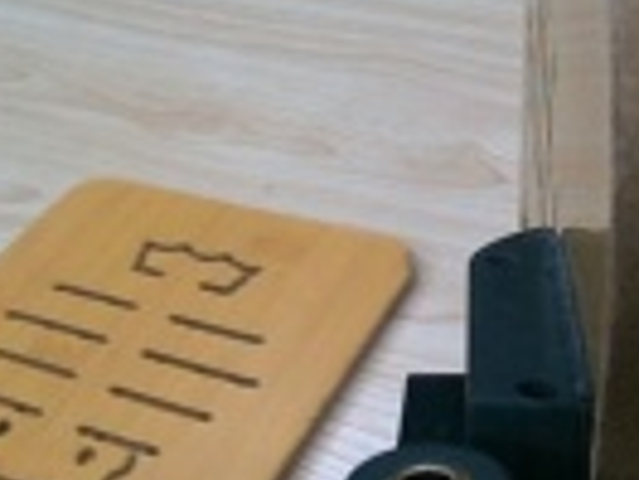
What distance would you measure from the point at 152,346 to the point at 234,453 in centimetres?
5.3

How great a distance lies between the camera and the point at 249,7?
492 millimetres

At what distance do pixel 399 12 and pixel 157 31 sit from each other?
0.359 ft

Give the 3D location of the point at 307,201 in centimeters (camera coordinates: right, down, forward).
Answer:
(-0.3, -1.3, 37.5)

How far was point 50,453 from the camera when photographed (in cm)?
30.2

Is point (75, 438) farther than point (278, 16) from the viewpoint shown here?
No

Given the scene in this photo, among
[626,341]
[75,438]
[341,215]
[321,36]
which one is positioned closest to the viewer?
[626,341]

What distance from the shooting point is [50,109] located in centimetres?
45.8

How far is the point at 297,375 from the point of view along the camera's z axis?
30.4cm

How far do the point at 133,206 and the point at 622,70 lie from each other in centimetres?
33.1

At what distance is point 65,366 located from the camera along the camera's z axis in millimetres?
328

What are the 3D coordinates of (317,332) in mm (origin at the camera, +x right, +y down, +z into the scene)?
(0, 27, 316)

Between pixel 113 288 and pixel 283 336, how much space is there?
0.214ft

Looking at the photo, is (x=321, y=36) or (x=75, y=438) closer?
(x=75, y=438)

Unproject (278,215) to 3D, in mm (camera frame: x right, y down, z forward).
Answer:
(-12, -8, 361)

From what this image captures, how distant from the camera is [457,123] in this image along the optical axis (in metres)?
0.391

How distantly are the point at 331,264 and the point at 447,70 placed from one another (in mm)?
122

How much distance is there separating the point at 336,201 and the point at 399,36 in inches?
4.24

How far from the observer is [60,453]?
301 millimetres

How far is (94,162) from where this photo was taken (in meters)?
0.422

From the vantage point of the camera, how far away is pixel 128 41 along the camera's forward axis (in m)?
0.490

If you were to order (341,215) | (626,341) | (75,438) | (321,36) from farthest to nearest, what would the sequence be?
(321,36) → (341,215) → (75,438) → (626,341)
